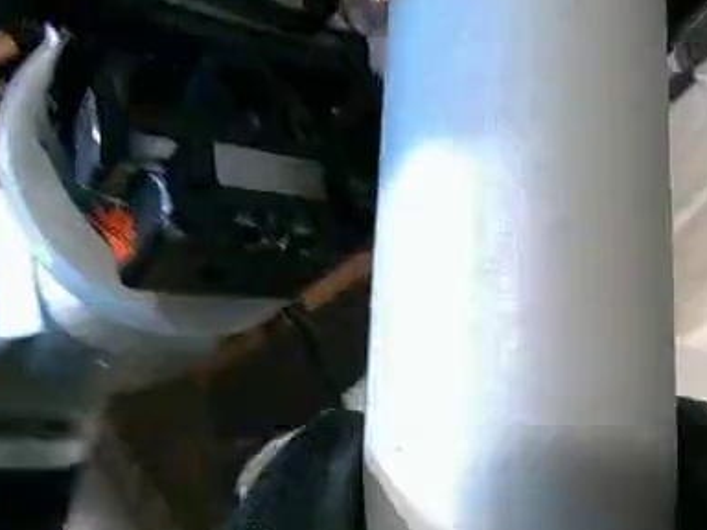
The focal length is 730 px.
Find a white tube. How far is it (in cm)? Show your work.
Pixel: (520, 403)
Opposite edges: (370, 366), (671, 366)
Size in pixels = 671 - 370 = 301 px
Physical size ≈ 3.6 cm
Distance = focal length * physical size / size in pixels = 730 * 3.6 / 301 = 8.7 cm
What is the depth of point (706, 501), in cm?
8.2
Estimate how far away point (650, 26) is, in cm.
9.1
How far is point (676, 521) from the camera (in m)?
0.087
